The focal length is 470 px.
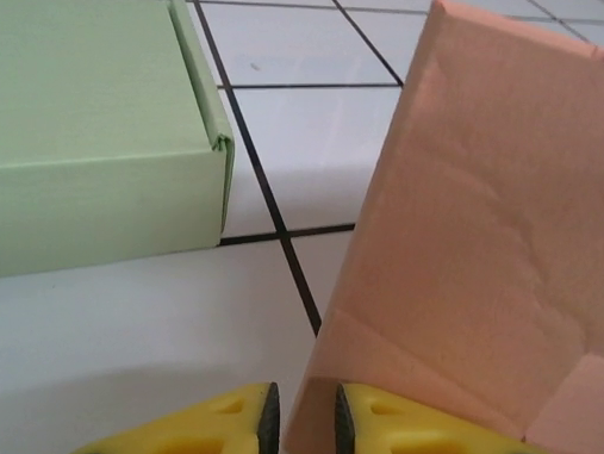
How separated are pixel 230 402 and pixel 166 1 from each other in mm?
176

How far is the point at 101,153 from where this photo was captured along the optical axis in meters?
0.126

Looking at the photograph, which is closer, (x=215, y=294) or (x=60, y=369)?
(x=60, y=369)

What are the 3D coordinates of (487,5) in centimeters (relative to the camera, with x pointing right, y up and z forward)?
(15.3, 18.3, 38.8)

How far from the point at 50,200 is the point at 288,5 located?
0.245 meters

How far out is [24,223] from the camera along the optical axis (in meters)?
0.130

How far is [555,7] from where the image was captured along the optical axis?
1.367 ft

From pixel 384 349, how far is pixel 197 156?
0.079 meters

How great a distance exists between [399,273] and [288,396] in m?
0.070

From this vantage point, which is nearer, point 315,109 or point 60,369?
point 60,369

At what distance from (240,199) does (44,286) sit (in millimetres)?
73

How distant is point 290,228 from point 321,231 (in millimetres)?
12

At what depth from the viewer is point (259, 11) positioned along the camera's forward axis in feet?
0.993

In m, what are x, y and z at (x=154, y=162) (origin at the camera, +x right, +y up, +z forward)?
(-0.041, 0.018, 0.130)

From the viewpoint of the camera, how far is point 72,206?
131mm

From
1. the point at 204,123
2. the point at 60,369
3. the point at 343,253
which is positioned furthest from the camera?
the point at 343,253

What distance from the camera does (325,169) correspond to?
20.3 cm

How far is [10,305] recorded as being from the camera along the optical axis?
134 mm

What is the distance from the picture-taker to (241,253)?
0.163 meters

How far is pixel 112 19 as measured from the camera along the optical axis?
178mm

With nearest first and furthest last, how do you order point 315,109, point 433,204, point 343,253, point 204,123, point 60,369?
point 433,204 → point 60,369 → point 204,123 → point 343,253 → point 315,109

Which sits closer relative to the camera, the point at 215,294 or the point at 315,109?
the point at 215,294

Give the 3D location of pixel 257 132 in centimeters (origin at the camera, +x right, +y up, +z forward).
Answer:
(-2.0, 4.2, 21.3)
